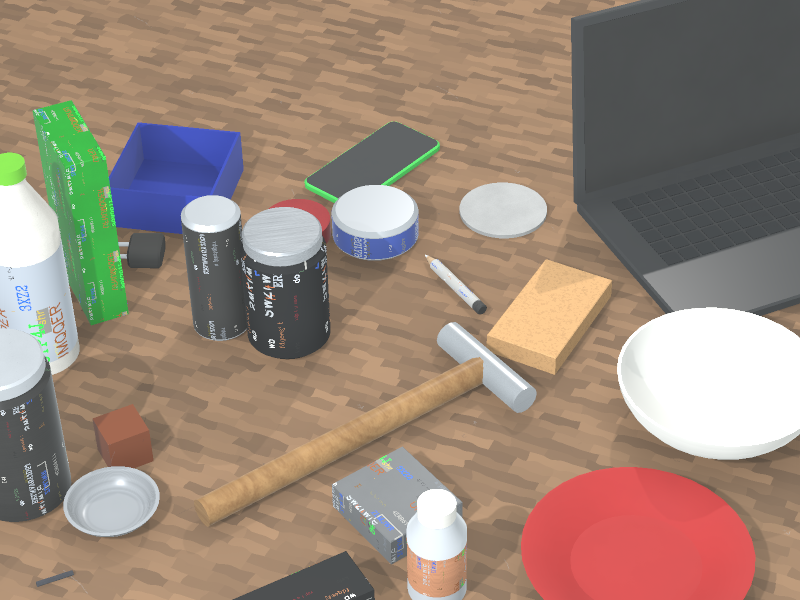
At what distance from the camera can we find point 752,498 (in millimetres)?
1511

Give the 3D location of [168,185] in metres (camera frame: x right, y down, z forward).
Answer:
(-0.237, -0.117, 1.858)

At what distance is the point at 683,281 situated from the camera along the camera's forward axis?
67.41 inches

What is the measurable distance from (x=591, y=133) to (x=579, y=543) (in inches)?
18.60

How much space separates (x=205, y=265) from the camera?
5.294ft

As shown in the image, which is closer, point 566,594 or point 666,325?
point 566,594

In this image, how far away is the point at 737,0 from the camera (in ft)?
5.792

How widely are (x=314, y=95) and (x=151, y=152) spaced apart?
0.674 feet

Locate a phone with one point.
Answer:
[373, 161]

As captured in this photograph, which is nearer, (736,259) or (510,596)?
(510,596)

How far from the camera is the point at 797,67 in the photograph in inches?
72.37

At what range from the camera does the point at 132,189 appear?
72.98 inches

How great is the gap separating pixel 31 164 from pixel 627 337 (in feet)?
2.166

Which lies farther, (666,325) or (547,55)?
(547,55)

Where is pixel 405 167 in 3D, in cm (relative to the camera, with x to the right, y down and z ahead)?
(0.6, -13.7, 186.7)

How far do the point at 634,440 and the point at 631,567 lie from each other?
0.492 ft

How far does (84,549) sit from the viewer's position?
4.853 ft

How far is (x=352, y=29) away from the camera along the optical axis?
2.091 m

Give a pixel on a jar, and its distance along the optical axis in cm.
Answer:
(285, 283), 158.9 cm
